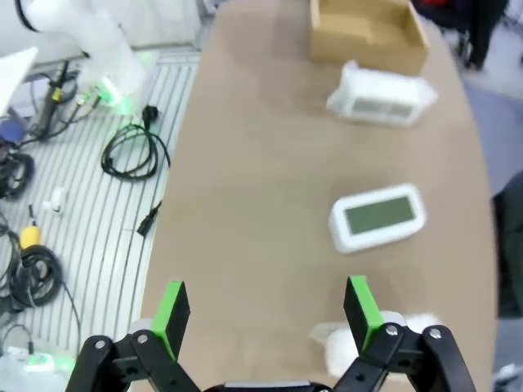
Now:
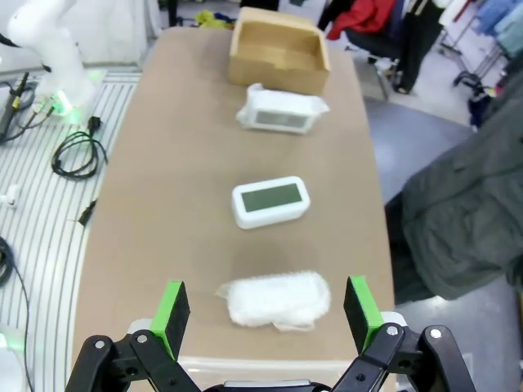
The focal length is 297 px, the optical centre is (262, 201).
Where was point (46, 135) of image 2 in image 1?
[94, 129]
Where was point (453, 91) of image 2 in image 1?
[520, 68]
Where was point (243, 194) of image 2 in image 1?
[346, 211]
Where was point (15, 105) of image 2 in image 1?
[56, 98]
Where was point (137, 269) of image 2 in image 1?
[212, 303]
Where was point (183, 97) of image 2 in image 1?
[257, 80]
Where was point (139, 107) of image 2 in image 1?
[203, 94]
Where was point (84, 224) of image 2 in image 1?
[144, 235]
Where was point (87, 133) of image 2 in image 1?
[142, 126]
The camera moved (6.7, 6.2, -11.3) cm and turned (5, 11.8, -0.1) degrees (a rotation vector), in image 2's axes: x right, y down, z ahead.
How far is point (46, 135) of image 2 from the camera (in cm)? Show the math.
Match in image 1: (94, 129)
Lens distortion: too large to triangulate
Depth ≈ 70.3 cm
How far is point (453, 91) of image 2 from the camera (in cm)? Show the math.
Match in image 1: (520, 68)
Lens distortion: too large to triangulate
Depth ≈ 246.0 cm
